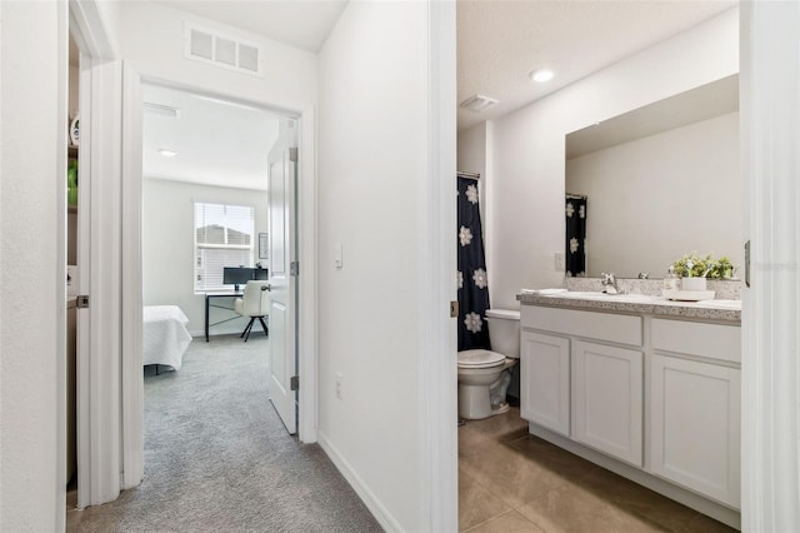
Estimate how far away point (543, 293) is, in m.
2.421
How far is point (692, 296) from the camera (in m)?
1.794
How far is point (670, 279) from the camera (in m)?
1.894
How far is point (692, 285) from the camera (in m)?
1.826
